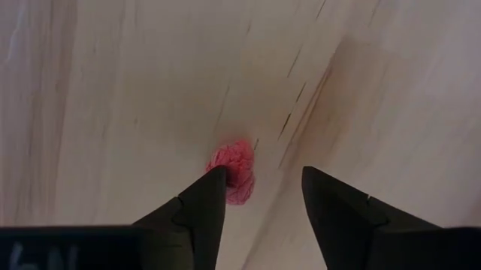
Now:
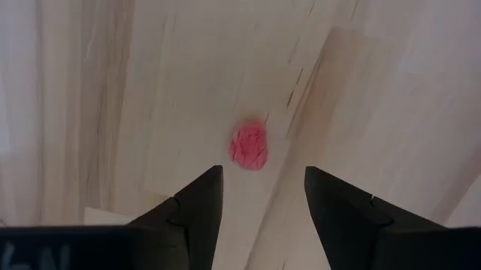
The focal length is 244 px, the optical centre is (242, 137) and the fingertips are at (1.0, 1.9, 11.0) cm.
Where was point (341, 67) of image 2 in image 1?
[352, 84]
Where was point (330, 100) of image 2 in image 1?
[335, 124]
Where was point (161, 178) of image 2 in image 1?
[118, 206]
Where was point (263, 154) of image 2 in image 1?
[248, 185]
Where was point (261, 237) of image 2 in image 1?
out of view
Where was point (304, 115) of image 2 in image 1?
[302, 141]
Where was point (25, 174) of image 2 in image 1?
out of view
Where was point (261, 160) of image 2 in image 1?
[245, 191]
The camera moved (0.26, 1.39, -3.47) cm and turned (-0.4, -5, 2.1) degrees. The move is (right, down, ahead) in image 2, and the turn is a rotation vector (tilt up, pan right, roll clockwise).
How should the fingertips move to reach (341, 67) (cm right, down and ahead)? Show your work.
Same point in image 1: (352, 84)
Lens distortion: small
Without the rotation = (352, 84) rotated by (0.4, 5, -2.1) degrees = (377, 75)
Parallax in x = 377 − 341 = 36 px
Pixels from centre = 377 − 242 = 135 px
Depth = (focal length × move right − pixels from centre × move ahead) / parallax = (244 × 0.26 − 135 × (-3.47)) / 36 = (63.44 − (-468.45)) / 36 = 531.89 / 36 = 14.8 cm
Right of the camera = (x − centre x) × depth / focal length = (341 − 242) × 14.8 / 244 = 6.0 cm
Down from the camera = (y − centre y) × depth / focal length = (67 − 137) × 14.8 / 244 = -4.2 cm
Offset = (right, down, depth) − fingertips = (6.0, -4.2, 14.8) − (1.0, 1.9, 11.0) = (5.0, -6.1, 3.8) cm
If I closed now, would that point be between the fingertips? no
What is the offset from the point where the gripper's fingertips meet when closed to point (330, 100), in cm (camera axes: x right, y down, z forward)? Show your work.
Same point in image 1: (335, 124)
Lens distortion: small
Without the rotation = (335, 124) rotated by (0.4, 5, -2.1) degrees = (360, 118)
Parallax in x = 360 − 330 = 30 px
Pixels from centre = 360 − 242 = 118 px
Depth = (focal length × move right − pixels from centre × move ahead) / parallax = (244 × 0.26 − 118 × (-3.47)) / 30 = (63.44 − (-409.46)) / 30 = 472.9 / 30 = 15.8 cm
Right of the camera = (x − centre x) × depth / focal length = (330 − 242) × 15.8 / 244 = 5.7 cm
Down from the camera = (y − centre y) × depth / focal length = (100 − 137) × 15.8 / 244 = -2.4 cm
Offset = (right, down, depth) − fingertips = (5.7, -2.4, 15.8) − (1.0, 1.9, 11.0) = (4.7, -4.3, 4.8) cm
If I closed now, would that point be between the fingertips? no
